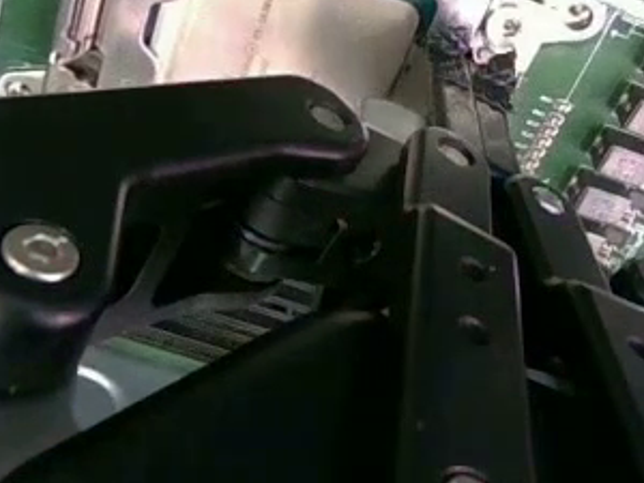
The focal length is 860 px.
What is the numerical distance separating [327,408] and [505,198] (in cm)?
5.5

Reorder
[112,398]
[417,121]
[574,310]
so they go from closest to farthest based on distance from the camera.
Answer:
[574,310] < [417,121] < [112,398]

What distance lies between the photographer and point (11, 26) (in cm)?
16.3

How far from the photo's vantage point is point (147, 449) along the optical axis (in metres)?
0.067

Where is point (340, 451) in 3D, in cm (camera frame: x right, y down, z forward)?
(0.2, 1.7, 7.4)

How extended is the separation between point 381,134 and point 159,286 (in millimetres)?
43

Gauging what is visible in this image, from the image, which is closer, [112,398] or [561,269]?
[561,269]

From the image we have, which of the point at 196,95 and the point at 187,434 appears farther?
the point at 196,95

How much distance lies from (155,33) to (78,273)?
9.0 centimetres

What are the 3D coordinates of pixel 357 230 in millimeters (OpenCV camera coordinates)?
(5, -2, 111)

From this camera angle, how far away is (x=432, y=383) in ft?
0.242

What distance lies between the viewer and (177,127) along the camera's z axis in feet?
0.313

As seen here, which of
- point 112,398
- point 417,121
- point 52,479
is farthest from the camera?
point 112,398

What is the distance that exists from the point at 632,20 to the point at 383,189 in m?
0.069

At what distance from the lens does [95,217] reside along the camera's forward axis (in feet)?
0.260

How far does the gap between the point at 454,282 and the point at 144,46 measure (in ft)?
0.296

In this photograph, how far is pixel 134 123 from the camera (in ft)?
0.305

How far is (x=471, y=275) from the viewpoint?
9.3 centimetres

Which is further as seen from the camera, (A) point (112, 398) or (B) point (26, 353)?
(A) point (112, 398)

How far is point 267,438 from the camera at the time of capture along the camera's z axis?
7.2 cm

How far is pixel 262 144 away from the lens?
0.330 ft

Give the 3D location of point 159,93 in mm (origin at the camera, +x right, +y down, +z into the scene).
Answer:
(-19, -17, 99)

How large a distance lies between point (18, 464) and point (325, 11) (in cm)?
9.8
